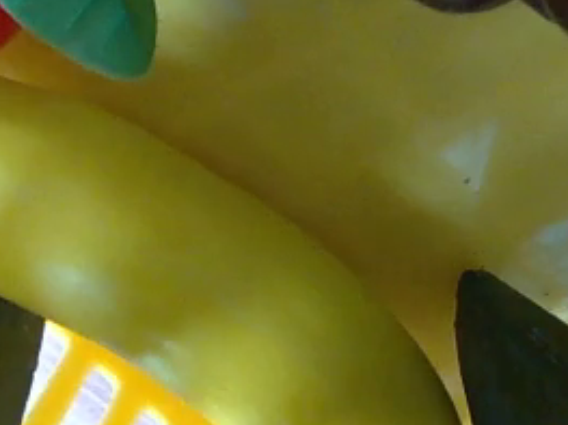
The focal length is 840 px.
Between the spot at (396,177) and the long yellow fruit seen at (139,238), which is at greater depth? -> The spot at (396,177)
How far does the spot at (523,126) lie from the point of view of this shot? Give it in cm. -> 12.4 cm
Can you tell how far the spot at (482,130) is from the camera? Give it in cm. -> 12.6 cm
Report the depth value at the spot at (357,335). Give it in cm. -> 12.2 cm
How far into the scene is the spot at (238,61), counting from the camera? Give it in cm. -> 12.6 cm
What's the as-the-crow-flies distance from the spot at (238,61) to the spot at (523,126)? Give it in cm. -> 4.4 cm
